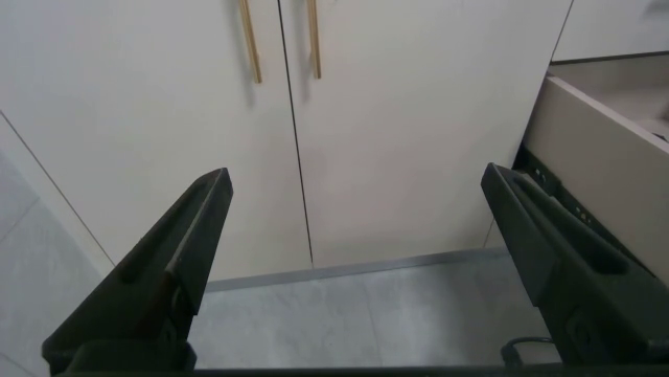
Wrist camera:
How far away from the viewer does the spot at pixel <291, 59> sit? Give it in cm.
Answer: Its depth is about 43.6 centimetres.
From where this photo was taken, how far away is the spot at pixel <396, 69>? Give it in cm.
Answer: That's 46.7 centimetres.
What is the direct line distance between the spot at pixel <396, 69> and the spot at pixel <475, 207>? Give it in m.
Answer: My estimate is 0.366 metres.
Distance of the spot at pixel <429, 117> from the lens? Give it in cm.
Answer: Close to 52.9 centimetres.
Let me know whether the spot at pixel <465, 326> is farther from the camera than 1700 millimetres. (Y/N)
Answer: N.
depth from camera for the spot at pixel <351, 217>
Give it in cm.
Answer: About 66.1 centimetres.
